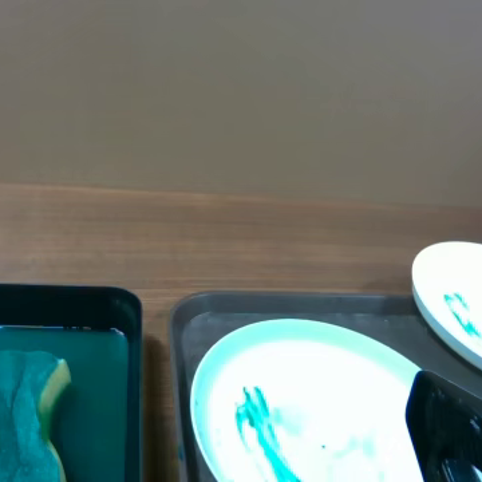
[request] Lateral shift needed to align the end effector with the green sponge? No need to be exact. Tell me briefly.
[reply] Looks like 11 cm to the left.
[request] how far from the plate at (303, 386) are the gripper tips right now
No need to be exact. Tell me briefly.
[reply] Roughly 26 cm.
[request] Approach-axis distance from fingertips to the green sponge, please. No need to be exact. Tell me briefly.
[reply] Approximately 13 cm.
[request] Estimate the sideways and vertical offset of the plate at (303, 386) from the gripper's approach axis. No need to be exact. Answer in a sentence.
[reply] Move 8 cm to the right and 17 cm down.
